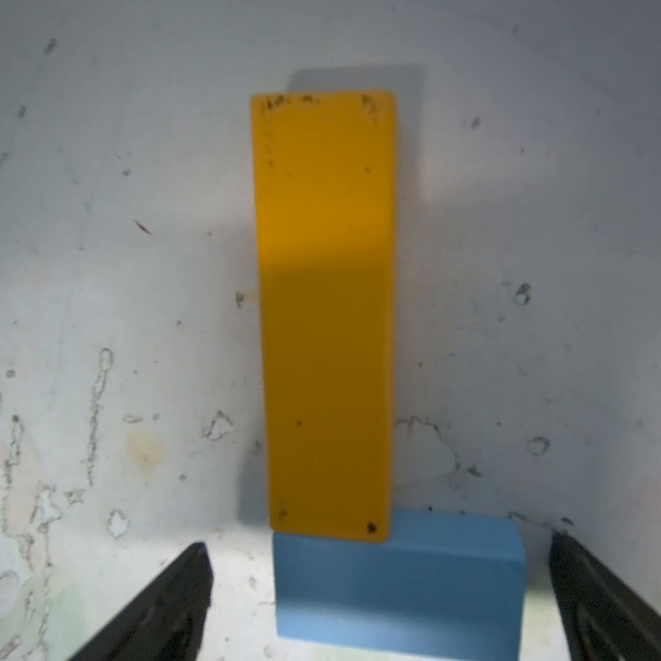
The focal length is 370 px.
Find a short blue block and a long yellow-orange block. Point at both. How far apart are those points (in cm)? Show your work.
Short blue block: at (427, 593), depth ~ 8.7 cm
Long yellow-orange block: at (324, 139), depth ~ 7.1 cm
Difference in the image plane ~ 9.4 cm
Depth difference = 8.7 - 7.1 = 1.6 cm
Total distance = sqrt(difference in the image plane**2 + depth difference**2) = sqrt(9.4**2 + 1.6**2) = 9.5 cm
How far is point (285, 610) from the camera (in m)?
0.092
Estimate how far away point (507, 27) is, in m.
0.077
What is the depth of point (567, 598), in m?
0.085
